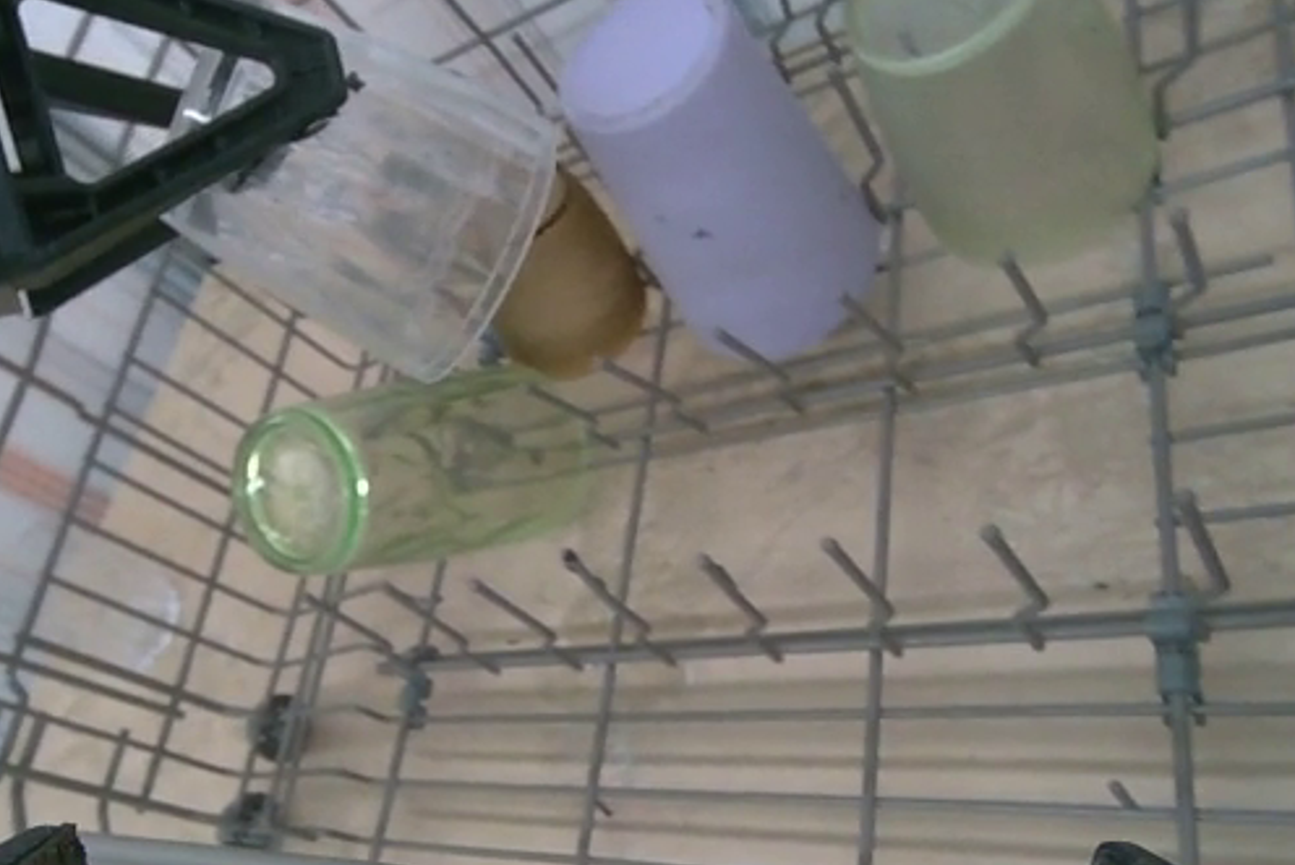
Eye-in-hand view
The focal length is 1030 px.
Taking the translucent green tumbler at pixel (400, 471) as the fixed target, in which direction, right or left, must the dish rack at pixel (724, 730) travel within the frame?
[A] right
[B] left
B
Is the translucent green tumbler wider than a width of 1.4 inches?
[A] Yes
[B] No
A
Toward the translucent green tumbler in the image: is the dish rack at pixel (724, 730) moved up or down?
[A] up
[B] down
A
